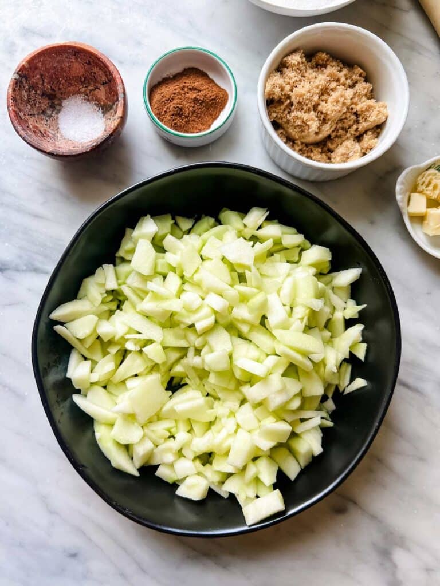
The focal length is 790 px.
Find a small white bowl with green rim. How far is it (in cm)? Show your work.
Position in the image: (212, 70)
Opposite edges: (183, 47), (203, 144)
Span in pixels = √((203 - 183)² + (144 - 47)²) = 99 px
Physical span ≈ 6.6 cm
Depth = focal length × physical span / span in pixels = 790 × 6.6 / 99 = 52.7 cm
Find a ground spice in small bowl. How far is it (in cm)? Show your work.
Position in the image: (188, 101)
Opposite edges: (149, 102), (227, 99)
Span in pixels = √((227 - 149)² + (102 - 99)²) = 78 px
Physical span ≈ 5.2 cm
Depth = focal length × physical span / span in pixels = 790 × 5.2 / 78 = 52.7 cm
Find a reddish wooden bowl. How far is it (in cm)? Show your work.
Position in the image: (58, 86)
Opposite edges: (8, 111), (123, 82)
Span in pixels = √((123 - 8)² + (111 - 82)²) = 119 px
Physical span ≈ 7.8 cm
Depth = focal length × physical span / span in pixels = 790 × 7.8 / 119 = 51.8 cm
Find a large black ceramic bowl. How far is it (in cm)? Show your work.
Position in the image: (208, 201)
Opposite edges: (158, 529), (275, 177)
Span in pixels = √((275 - 158)² + (529 - 177)²) = 371 px
Physical span ≈ 23.5 cm
Depth = focal length × physical span / span in pixels = 790 × 23.5 / 371 = 50.0 cm
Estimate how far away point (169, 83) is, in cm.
53.0
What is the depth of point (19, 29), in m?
0.553
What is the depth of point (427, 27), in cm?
55.4
